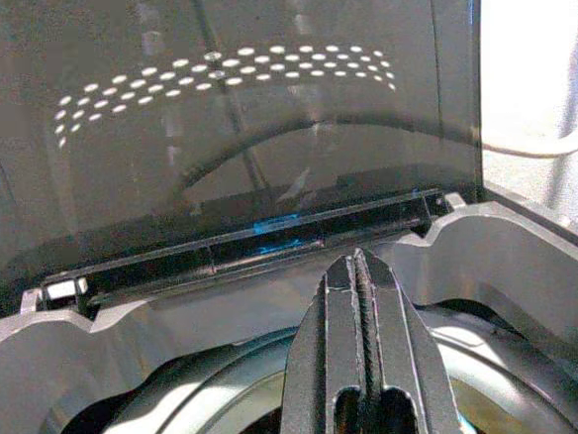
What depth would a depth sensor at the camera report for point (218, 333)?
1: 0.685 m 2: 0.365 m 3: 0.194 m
2

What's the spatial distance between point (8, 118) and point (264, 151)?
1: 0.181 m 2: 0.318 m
1

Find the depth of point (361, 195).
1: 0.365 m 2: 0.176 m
1

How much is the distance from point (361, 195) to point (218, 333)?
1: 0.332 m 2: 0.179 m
2

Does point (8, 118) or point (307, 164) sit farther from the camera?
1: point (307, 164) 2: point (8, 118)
1

